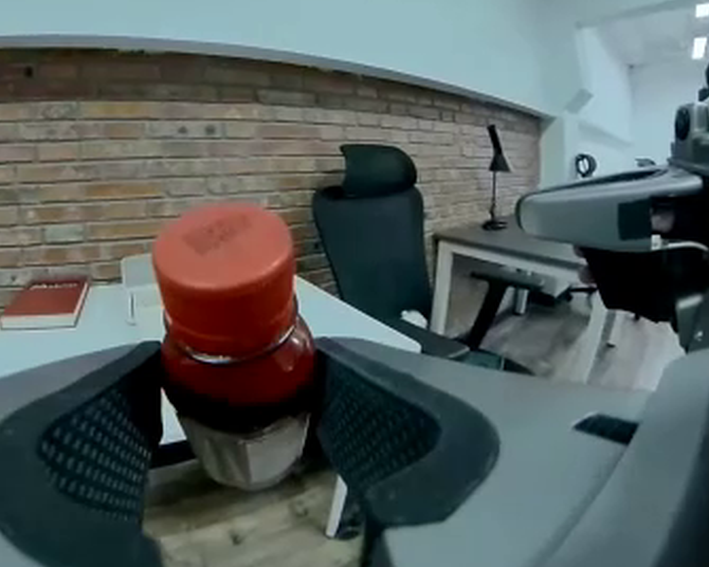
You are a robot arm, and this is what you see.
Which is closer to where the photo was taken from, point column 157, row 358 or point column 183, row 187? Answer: Point column 157, row 358.
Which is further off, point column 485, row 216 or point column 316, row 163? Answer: Point column 485, row 216.
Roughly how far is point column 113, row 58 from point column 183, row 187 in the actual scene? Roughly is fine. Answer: About 424 millimeters.
